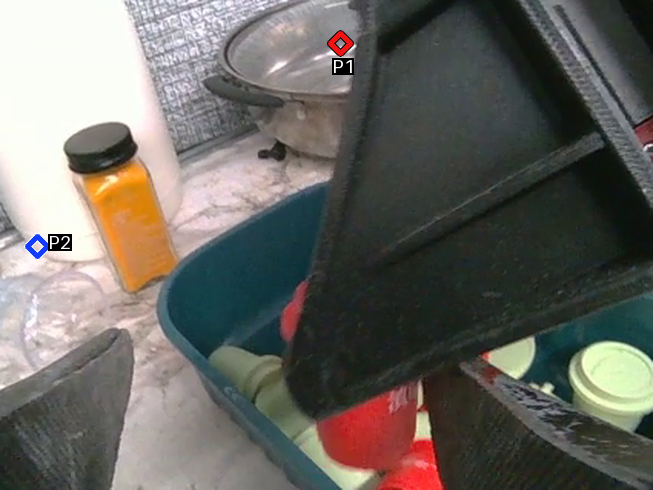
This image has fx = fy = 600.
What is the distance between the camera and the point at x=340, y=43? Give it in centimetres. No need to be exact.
61

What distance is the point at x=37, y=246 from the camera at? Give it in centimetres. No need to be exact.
44

